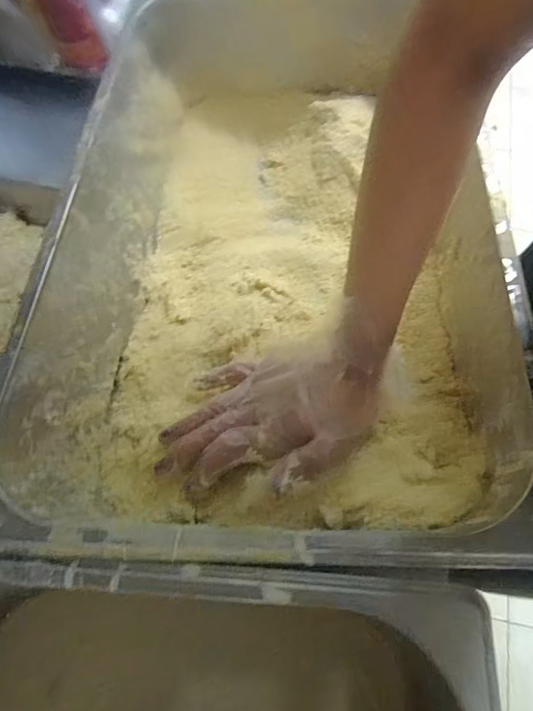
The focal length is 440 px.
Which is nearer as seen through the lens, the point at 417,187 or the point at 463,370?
the point at 417,187

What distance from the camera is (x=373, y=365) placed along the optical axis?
299 mm

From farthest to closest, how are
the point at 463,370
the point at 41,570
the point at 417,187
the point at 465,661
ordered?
the point at 463,370, the point at 417,187, the point at 41,570, the point at 465,661

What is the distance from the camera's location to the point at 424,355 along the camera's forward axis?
0.362 m

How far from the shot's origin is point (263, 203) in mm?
493

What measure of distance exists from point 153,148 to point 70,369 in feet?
0.853

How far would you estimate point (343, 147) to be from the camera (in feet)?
1.449

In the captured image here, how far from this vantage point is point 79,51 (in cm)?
59.0

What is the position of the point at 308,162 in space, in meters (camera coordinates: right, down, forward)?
(0.050, -0.212, 0.476)

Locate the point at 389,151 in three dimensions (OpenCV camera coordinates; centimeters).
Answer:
(8.0, -13.0, 26.9)

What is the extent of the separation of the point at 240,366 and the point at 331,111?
0.301 m

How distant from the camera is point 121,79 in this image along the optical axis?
0.404m

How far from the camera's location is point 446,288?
36.7cm

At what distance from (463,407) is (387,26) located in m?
0.429

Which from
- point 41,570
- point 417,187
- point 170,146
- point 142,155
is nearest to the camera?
point 41,570

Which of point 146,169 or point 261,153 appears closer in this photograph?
point 146,169

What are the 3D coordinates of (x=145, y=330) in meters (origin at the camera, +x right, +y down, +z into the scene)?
(-0.107, -0.023, 0.412)

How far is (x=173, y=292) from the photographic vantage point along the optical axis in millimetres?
445

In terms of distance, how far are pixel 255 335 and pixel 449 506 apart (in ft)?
0.710

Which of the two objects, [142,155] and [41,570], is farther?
[142,155]

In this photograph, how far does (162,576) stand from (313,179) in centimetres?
39.7

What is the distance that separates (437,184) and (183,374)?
253mm

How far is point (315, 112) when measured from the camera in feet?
1.593
